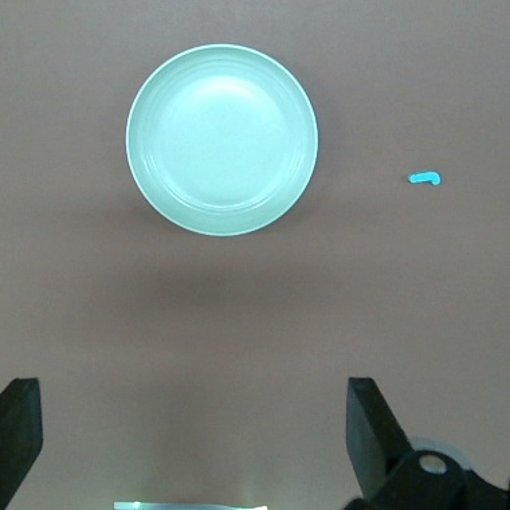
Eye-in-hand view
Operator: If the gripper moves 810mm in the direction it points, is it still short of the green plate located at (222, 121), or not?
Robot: Nope.
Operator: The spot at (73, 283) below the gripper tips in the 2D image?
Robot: Nope.
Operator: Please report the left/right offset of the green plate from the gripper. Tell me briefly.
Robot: From here, 3mm to the right.
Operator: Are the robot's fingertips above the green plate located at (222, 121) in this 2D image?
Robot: Nope.
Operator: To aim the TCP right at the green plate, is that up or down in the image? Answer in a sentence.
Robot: Head up to aim at the green plate.
